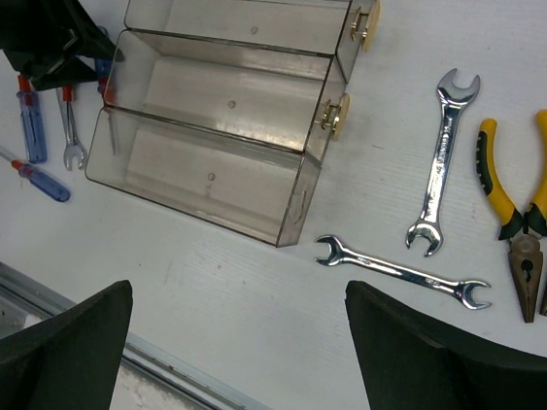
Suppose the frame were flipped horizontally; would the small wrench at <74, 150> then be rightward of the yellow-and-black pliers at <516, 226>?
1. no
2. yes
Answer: 2
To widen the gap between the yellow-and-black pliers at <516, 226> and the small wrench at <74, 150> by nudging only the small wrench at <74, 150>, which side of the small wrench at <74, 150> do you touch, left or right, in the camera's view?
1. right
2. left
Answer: 1
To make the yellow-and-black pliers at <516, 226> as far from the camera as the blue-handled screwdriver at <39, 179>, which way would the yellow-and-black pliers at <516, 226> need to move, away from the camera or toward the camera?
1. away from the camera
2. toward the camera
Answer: 1
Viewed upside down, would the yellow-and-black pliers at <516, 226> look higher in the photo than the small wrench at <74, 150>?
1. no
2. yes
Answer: 2
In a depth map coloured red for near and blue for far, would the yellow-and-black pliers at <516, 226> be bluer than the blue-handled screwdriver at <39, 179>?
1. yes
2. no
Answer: 2
